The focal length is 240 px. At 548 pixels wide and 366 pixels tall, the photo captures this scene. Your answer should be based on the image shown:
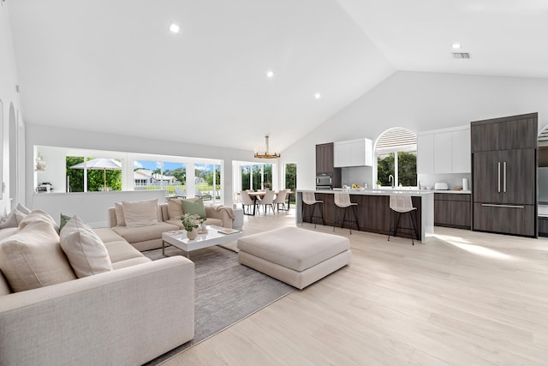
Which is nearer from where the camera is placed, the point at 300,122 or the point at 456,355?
the point at 456,355

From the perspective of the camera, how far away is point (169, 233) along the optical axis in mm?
3570

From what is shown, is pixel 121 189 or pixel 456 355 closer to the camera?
pixel 456 355

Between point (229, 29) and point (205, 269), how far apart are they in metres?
3.94

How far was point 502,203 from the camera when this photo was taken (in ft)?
16.0

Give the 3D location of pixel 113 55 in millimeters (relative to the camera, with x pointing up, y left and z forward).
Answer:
(2169, 2729, 4066)

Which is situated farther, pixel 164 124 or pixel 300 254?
pixel 164 124

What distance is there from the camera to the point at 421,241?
433 centimetres

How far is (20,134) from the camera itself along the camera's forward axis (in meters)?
5.07

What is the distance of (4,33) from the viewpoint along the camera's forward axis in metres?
2.76

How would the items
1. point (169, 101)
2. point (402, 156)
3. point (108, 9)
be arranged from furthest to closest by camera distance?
point (402, 156), point (169, 101), point (108, 9)

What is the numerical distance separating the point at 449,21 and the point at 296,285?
4.48m

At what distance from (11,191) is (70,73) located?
2.22m

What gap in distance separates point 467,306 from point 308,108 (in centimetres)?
656

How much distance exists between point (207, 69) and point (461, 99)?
6139 mm

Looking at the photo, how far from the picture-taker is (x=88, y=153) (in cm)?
700

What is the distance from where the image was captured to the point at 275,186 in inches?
424

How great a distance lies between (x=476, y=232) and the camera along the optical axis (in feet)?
16.7

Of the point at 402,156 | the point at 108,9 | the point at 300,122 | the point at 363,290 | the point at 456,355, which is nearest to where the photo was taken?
the point at 456,355

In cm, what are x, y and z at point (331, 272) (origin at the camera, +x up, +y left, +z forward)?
(-108, -70, 290)

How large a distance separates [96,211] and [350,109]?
7941 millimetres

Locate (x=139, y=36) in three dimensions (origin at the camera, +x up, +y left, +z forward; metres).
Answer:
(2.34, 2.16, 3.83)

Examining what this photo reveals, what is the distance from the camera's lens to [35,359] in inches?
44.9
